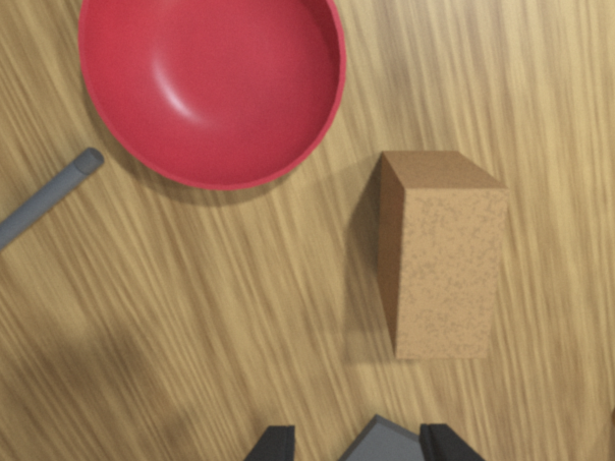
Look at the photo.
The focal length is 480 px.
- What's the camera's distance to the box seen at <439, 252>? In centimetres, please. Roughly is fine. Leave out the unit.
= 22
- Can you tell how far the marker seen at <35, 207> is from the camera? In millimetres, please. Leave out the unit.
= 299
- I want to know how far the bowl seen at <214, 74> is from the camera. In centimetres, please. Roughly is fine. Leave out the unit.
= 28
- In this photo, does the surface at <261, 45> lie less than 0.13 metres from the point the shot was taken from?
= No.
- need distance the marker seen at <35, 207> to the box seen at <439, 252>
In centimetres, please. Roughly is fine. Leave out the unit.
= 24
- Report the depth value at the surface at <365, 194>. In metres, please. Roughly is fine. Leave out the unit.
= 0.30
